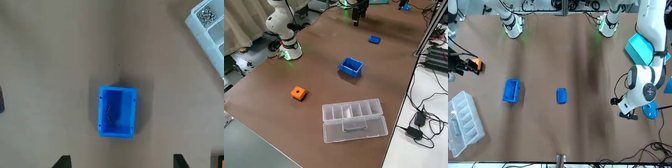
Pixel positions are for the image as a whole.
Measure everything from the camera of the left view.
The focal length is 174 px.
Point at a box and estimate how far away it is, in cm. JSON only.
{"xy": [101, 116], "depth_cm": 53.6}
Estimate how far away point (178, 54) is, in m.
0.579
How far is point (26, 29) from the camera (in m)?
0.579
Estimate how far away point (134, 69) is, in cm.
59.0
